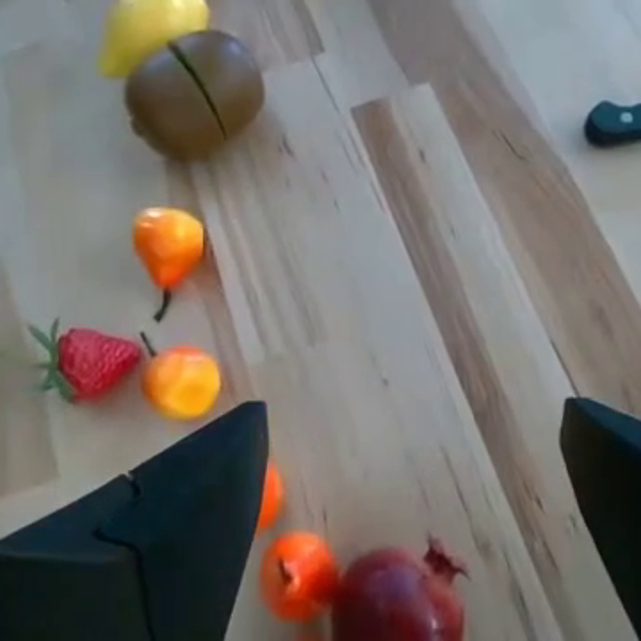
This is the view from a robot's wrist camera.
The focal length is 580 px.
1. Which way must the red fruit at <397, 604> move to reach the strawberry at <93, 358>, left or right?
Options: right | left
left
2. Does forward motion of 12 cm put the gripper's fingertips on the near side of the point level with the red fruit at <397, 604>?
Options: No | Yes
No
3. With a forward move of 31 cm, do the fingertips end up beyond where they'd be level with the strawberry at <93, 358>?
Options: Yes | No
Yes
